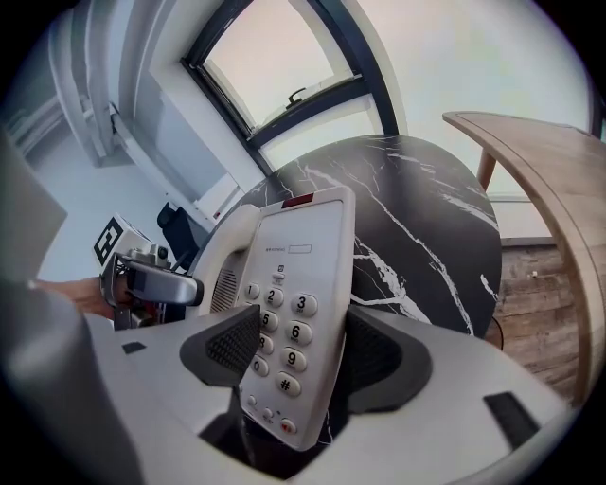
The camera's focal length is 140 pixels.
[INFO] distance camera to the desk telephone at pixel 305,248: 10.3 centimeters
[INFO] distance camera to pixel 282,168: 61.9 centimeters
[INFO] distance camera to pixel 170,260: 129.6 centimeters
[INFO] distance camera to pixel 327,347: 7.4 centimeters
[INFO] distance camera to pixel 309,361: 7.3 centimeters
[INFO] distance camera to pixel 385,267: 13.2 centimeters
